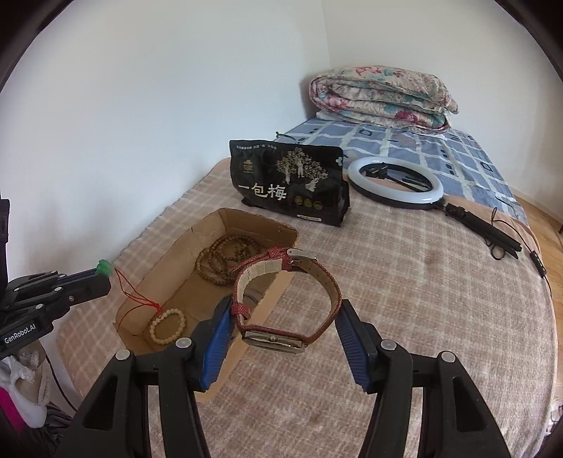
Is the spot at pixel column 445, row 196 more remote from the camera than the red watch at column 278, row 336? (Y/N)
Y

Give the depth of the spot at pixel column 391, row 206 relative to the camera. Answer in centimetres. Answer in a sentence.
In camera coordinates, the spot at pixel column 391, row 206 has a depth of 41.0 cm.

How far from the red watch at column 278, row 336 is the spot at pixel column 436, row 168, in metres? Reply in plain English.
Straight-line distance, the spot at pixel column 436, row 168 to the red watch at column 278, row 336: 0.752 m.

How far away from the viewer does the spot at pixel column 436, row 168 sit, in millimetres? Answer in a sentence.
The spot at pixel column 436, row 168 is at a depth of 559 mm.

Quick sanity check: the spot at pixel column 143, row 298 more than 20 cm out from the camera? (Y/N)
Y

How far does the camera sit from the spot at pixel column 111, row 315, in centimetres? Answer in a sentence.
The depth of the spot at pixel column 111, row 315 is 29.9 cm.

